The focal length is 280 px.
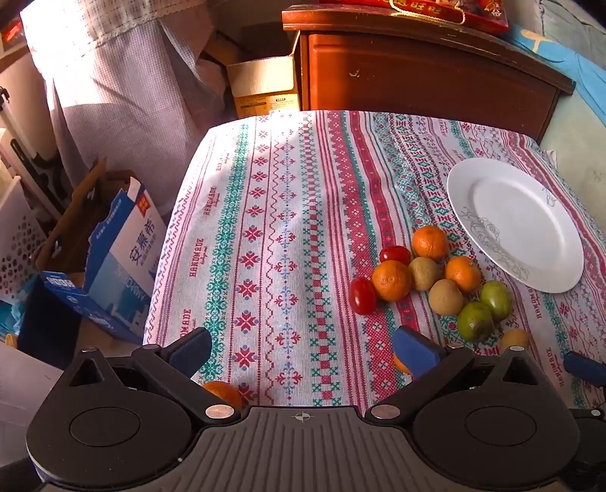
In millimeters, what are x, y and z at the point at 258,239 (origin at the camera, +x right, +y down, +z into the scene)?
(-41, -19, 250)

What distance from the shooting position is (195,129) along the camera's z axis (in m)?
0.449

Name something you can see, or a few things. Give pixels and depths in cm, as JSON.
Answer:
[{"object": "white plate", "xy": [515, 226], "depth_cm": 24.9}, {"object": "blue carton", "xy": [121, 257], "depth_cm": 39.8}]

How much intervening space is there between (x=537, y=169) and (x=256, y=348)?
0.466 metres

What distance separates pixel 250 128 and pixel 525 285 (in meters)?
0.374

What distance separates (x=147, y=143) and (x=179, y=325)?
0.397 m

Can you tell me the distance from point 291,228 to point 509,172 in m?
0.303

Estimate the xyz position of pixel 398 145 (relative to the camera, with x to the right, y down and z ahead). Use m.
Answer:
(0.121, -0.149, 0.328)

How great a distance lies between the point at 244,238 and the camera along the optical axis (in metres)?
0.250

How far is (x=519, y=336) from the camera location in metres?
0.163

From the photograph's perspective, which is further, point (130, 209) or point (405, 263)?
point (130, 209)

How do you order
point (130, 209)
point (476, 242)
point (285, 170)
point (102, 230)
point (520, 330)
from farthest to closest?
point (130, 209) > point (102, 230) > point (285, 170) > point (476, 242) > point (520, 330)

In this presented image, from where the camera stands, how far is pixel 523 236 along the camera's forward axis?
241 millimetres

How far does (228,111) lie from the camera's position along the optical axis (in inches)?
19.91

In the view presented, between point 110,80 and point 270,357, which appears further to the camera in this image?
point 110,80

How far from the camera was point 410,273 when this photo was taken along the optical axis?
0.662ft

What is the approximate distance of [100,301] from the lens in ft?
1.157

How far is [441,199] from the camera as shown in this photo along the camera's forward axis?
0.901ft
